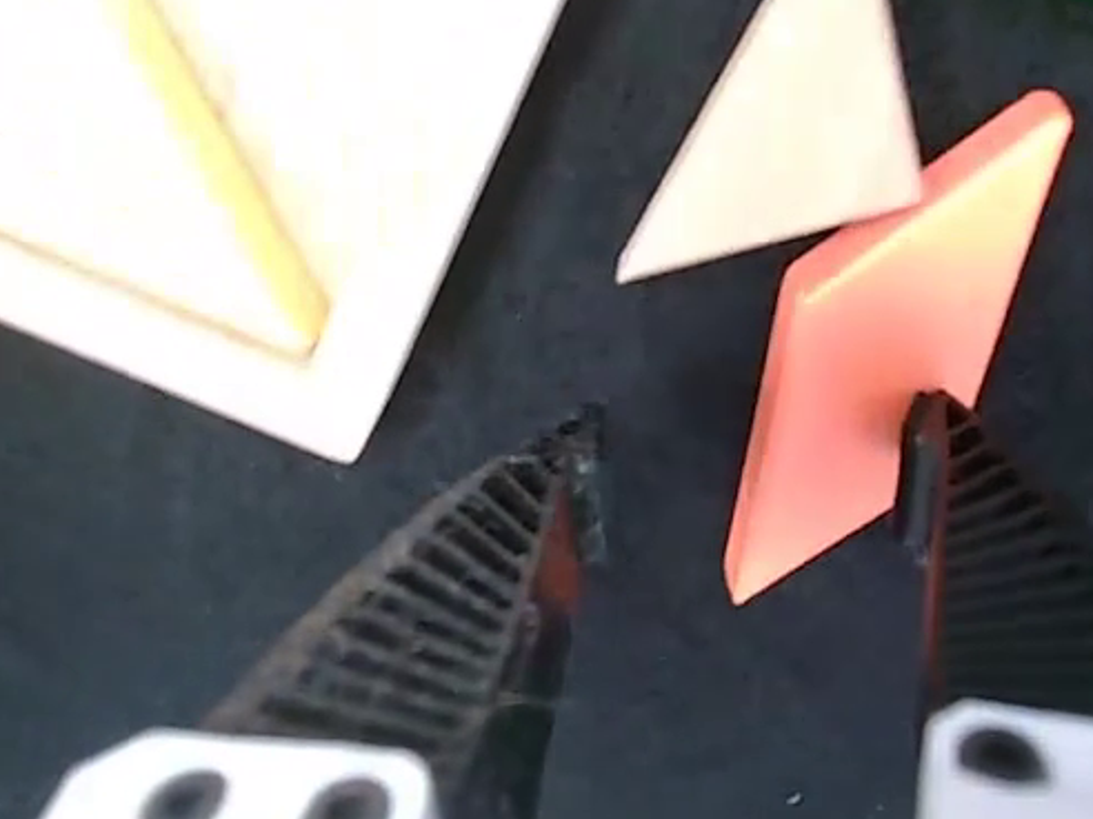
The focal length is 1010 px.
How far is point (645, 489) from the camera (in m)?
0.136
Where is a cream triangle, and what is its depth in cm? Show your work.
Location: (798, 114)
Edge pixels: (727, 62), (921, 170)
Apparent size = sqrt((921 - 727)**2 + (170 - 62)**2) = 222 px
Physical size ~ 2.3 cm
Distance = focal length * physical size / apparent size = 1010 * 2.3 / 222 = 10.5 cm
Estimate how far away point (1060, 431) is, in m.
0.131
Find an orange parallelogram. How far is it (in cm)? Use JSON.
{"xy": [898, 325], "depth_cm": 11.7}
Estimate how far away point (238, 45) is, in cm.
10.8
